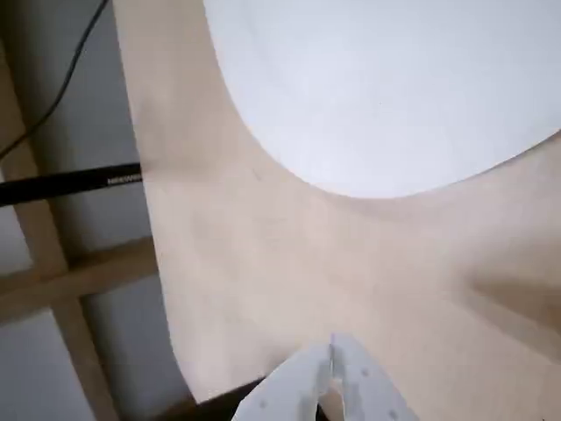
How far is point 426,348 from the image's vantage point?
12.8 cm

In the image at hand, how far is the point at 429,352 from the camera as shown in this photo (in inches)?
5.02

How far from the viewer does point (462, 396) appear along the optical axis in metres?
0.121

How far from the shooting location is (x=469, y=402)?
0.391 ft

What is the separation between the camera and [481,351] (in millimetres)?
111
